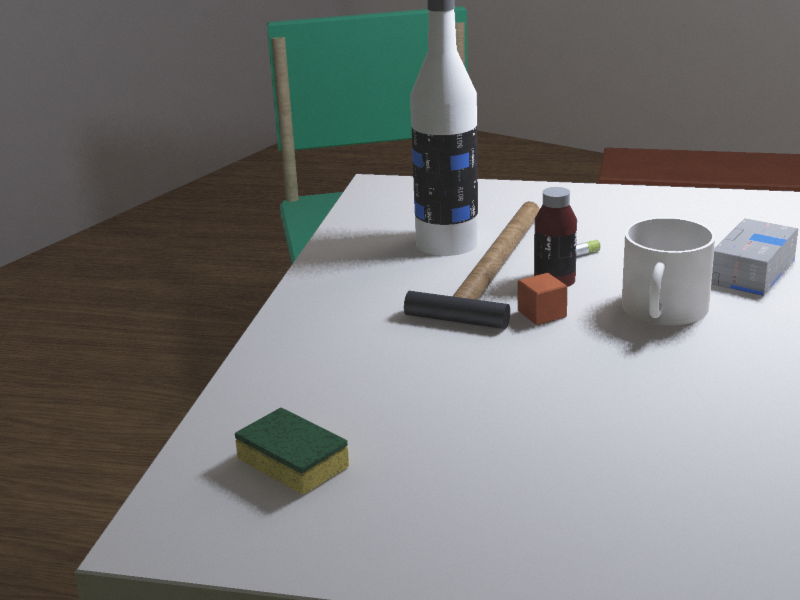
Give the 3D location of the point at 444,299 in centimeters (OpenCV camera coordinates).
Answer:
(4.7, -0.1, 124.8)

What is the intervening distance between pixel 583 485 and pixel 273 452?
26.1 cm

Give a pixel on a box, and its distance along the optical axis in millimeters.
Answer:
[754, 256], 1277 millimeters

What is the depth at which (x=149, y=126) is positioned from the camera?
12.588ft

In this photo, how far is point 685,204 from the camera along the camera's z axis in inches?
59.84

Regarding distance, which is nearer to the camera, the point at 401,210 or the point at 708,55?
the point at 401,210

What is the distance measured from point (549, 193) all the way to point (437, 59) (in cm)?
19.8

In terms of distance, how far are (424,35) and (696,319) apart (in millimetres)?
1420

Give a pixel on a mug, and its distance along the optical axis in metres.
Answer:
(667,274), 1.205 metres

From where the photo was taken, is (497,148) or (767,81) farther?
(497,148)

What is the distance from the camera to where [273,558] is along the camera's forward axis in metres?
0.92

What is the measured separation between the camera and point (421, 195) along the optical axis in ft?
4.55

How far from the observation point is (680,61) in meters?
3.85

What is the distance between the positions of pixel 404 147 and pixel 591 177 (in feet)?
2.37

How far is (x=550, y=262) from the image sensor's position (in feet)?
4.28

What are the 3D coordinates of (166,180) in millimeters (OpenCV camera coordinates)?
(-778, -398, 3956)

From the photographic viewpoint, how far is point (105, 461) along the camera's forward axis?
254.6 centimetres

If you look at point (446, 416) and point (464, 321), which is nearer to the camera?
point (446, 416)

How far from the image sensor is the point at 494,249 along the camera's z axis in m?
1.36
